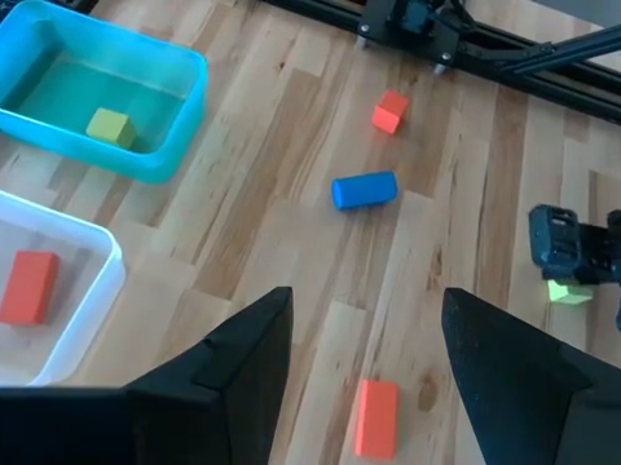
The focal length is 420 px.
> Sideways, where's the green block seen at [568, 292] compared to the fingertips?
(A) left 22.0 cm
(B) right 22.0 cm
(B)
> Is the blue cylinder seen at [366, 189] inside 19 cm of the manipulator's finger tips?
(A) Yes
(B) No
(B)
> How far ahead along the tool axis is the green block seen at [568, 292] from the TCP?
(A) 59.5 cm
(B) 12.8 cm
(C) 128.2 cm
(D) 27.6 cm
(D)
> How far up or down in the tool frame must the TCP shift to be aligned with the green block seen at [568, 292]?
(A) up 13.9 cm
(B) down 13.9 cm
(B)
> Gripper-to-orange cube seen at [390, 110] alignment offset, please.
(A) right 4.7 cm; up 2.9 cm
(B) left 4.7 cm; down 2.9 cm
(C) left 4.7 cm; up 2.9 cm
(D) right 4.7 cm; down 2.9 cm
(A)
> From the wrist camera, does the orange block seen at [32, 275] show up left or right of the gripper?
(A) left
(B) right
(A)
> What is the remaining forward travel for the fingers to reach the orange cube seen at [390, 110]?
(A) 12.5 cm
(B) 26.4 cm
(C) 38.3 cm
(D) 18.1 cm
(C)
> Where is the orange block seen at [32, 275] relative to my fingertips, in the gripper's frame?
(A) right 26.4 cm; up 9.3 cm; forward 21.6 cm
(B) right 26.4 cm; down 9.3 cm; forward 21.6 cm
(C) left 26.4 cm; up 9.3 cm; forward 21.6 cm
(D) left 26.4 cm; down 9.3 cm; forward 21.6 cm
(D)
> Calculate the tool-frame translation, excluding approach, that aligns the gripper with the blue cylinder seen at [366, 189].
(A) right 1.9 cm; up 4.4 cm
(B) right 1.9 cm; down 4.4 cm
(B)
